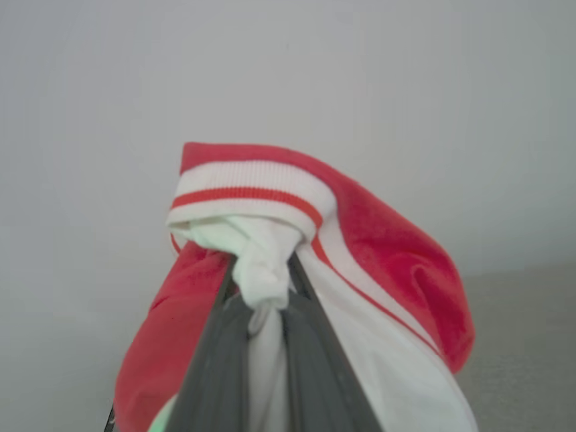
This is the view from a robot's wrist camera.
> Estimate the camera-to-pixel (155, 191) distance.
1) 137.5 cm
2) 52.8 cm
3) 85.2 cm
2
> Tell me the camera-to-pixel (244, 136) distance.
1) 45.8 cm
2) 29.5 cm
1
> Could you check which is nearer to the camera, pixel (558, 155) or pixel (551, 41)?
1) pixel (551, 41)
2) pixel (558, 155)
1
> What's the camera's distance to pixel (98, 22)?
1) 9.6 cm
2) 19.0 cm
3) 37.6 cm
3
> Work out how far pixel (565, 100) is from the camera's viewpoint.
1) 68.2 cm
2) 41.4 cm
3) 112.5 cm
2
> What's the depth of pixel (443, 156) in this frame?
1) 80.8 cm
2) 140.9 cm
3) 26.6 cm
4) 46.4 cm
4
